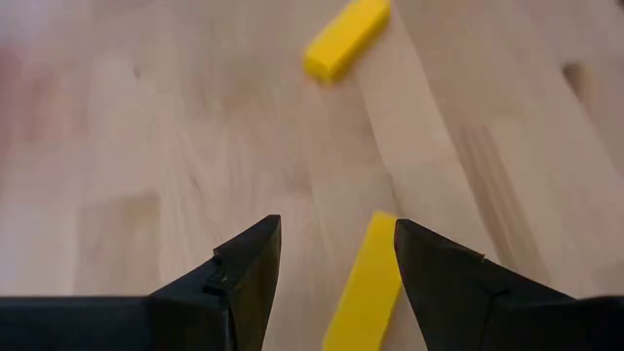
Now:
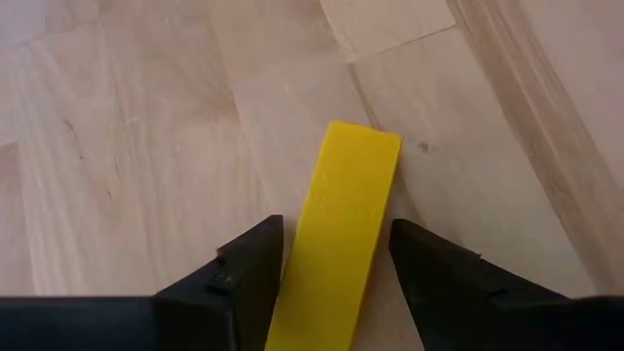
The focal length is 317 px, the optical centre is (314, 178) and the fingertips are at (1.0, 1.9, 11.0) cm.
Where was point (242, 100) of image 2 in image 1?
[315, 186]
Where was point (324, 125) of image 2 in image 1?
[368, 209]
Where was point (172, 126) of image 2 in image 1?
[267, 195]
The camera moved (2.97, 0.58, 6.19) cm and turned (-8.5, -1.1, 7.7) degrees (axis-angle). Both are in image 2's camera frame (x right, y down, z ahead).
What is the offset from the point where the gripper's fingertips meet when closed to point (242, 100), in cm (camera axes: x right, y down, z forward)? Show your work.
In image 1: (315, 186)
Lens distortion: small
Corrected for the turn = (315, 186) rotated by (8.5, 1.1, -7.7) degrees = (319, 138)
Parallax in x = 319 - 242 = 77 px
Pixels from centre = 319 - 314 = 5 px
Depth = (focal length × move right - pixels from centre × move ahead) / parallax = (317 × 2.97 - 5 × 6.19) / 77 = (941.49 - 30.95) / 77 = 910.54 / 77 = 11.8 cm
Right of the camera = (x - centre x) × depth / focal length = (242 - 314) × 11.8 / 317 = -2.7 cm
Down from the camera = (y - centre y) × depth / focal length = (100 - 178) × 11.8 / 317 = -2.9 cm
Offset = (right, down, depth) - fingertips = (-2.7, -2.9, 11.8) - (1.0, 1.9, 11.0) = (-3.7, -4.8, 0.8) cm
Would the fingertips close on that exact spot? no
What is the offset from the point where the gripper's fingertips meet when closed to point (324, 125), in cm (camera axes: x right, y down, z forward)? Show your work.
In image 1: (368, 209)
Lens distortion: small
Corrected for the turn = (368, 209) rotated by (8.5, 1.1, -7.7) degrees = (375, 154)
Parallax in x = 375 - 324 = 51 px
Pixels from centre = 375 - 314 = 61 px
Depth = (focal length × move right - pixels from centre × move ahead) / parallax = (317 × 2.97 - 61 × 6.19) / 51 = (941.49 - 377.59) / 51 = 563.9 / 51 = 11.1 cm
Right of the camera = (x - centre x) × depth / focal length = (324 - 314) × 11.1 / 317 = 0.4 cm
Down from the camera = (y - centre y) × depth / focal length = (125 - 178) × 11.1 / 317 = -1.9 cm
Offset = (right, down, depth) - fingertips = (0.4, -1.9, 11.1) - (1.0, 1.9, 11.0) = (-0.6, -3.8, 0.1) cm
Would the fingertips close on that exact spot? no
